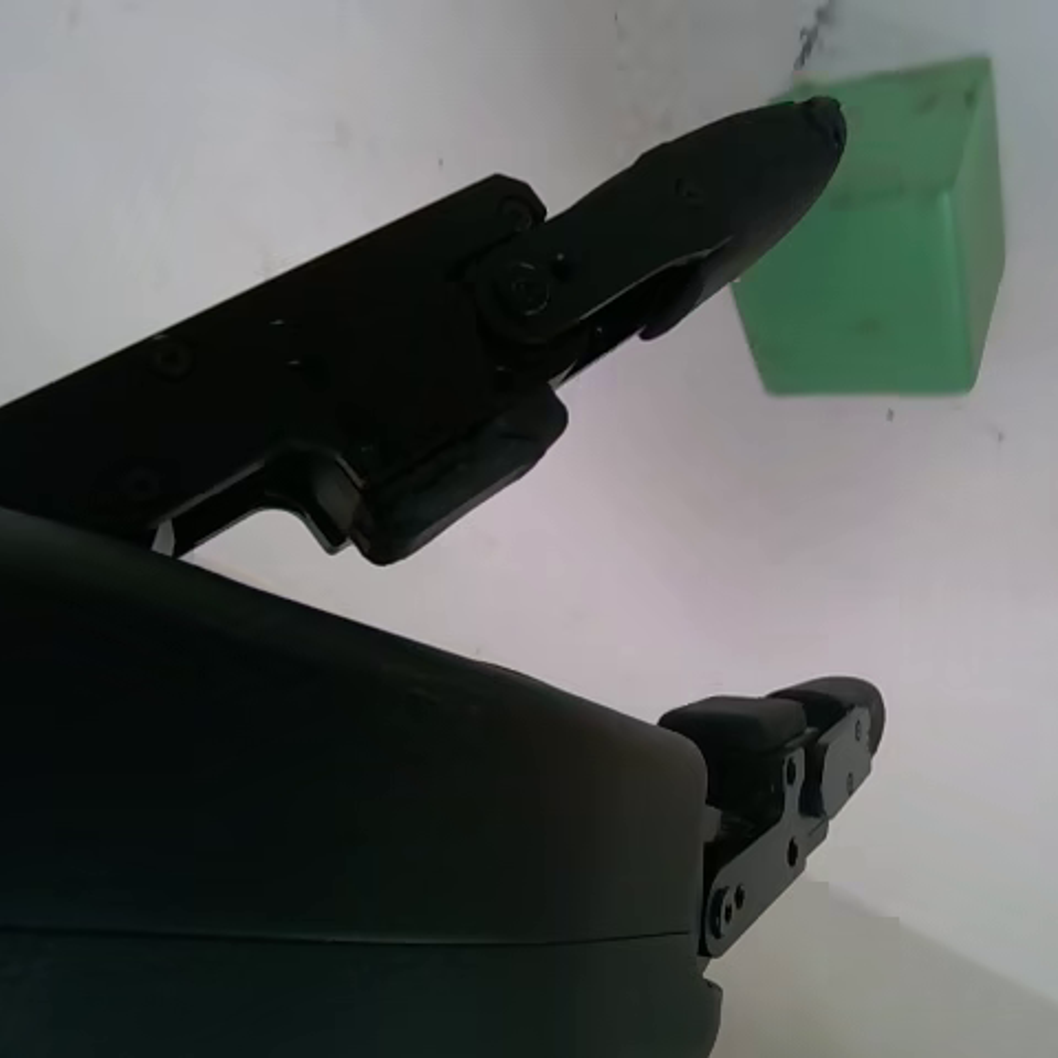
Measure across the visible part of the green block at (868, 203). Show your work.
Real span ≈ 6.6 cm
Opposite edges: (868, 73), (868, 393)
Apparent span = 393 - 73 = 320 px
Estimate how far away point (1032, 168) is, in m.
0.18
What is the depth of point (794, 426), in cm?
27.5
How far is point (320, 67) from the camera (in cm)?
23.6
